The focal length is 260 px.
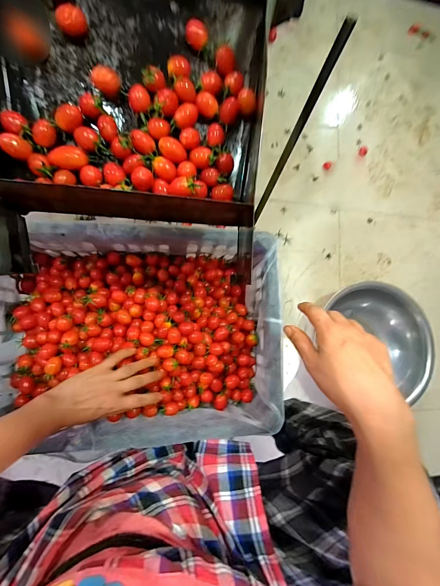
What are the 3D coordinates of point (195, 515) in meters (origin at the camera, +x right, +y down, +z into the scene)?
(-0.031, 0.282, 0.334)

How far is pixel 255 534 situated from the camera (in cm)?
31.8

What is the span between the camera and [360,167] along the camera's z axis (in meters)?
0.810

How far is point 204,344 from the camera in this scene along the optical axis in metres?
0.475

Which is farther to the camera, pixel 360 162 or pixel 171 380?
pixel 360 162

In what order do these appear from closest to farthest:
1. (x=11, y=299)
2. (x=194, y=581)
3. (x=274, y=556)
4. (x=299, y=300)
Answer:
(x=194, y=581) → (x=274, y=556) → (x=11, y=299) → (x=299, y=300)

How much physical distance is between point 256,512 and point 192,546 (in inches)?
3.27

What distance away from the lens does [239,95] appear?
11.91 inches

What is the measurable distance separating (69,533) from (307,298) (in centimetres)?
64.8

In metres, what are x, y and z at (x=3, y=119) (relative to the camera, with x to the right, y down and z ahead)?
(-0.224, -0.180, 0.273)

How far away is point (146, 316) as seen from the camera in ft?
1.504

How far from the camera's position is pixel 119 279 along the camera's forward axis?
1.617ft

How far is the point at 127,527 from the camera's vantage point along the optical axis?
308 millimetres

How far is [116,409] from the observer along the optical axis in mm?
374

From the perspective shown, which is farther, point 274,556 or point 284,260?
point 284,260

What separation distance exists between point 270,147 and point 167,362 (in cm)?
68.6

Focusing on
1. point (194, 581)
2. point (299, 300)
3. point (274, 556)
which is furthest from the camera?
point (299, 300)

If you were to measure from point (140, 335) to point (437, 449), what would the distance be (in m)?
0.910

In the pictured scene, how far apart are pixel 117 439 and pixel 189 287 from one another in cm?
28.5

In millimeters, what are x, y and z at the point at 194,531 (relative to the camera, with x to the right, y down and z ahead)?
(-30, 288, 318)

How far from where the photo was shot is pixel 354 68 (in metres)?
0.831

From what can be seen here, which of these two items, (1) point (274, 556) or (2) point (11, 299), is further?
(2) point (11, 299)

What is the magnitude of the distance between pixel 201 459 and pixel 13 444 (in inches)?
9.56
